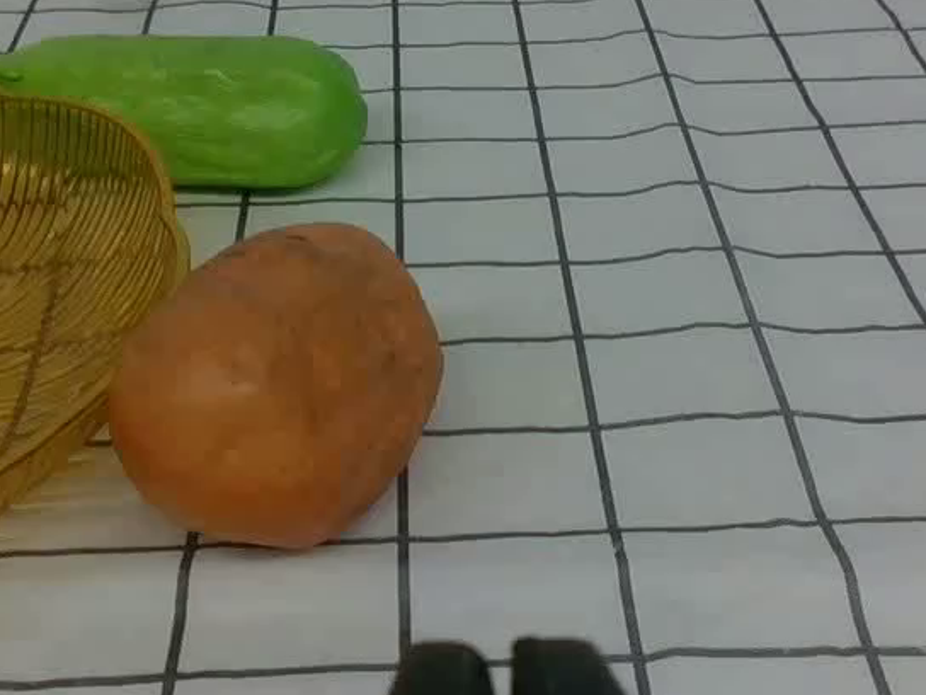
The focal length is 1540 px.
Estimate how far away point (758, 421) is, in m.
0.383
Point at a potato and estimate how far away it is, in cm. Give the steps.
Pixel: (281, 363)
Endpoints: (180, 286), (383, 490)
Apparent size = sqrt((383 - 180)^2 + (490 - 286)^2) = 288 px
Real size: about 6.1 cm
Depth = focal length * real size / apparent size = 1540 * 6.1 / 288 = 32.6 cm
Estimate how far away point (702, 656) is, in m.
0.317
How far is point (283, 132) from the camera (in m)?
0.467
